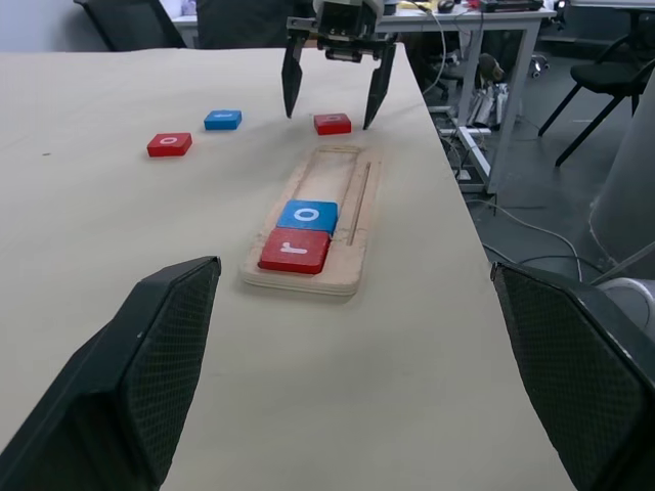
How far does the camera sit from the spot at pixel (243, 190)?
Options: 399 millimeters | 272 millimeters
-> 272 millimeters
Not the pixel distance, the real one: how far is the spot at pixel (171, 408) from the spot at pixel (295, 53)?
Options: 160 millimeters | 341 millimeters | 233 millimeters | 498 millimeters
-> 341 millimeters
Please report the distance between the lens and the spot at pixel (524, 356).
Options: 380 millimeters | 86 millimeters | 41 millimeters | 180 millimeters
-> 86 millimeters
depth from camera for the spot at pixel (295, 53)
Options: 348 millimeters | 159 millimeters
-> 348 millimeters
